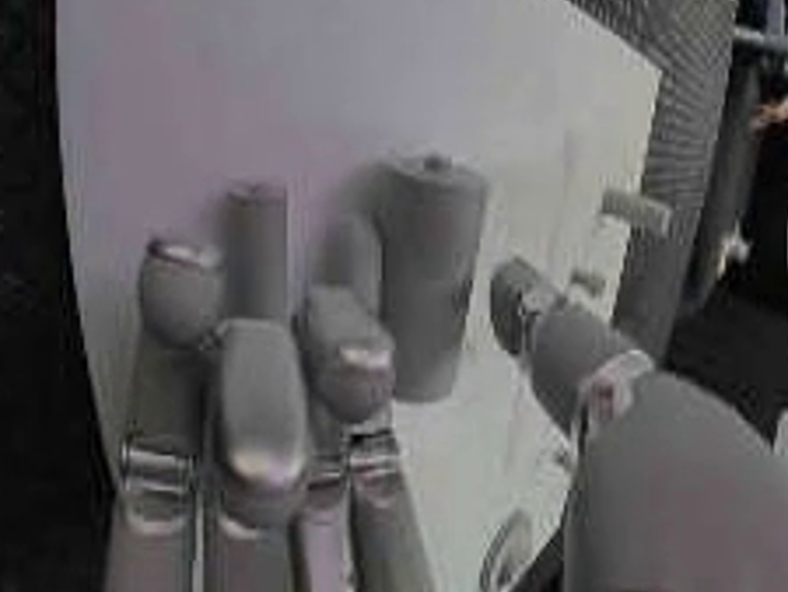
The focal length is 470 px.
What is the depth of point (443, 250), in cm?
13.1
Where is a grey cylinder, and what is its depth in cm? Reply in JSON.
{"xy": [432, 211], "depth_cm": 12.6}
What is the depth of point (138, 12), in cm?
7.6
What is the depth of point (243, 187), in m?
0.108
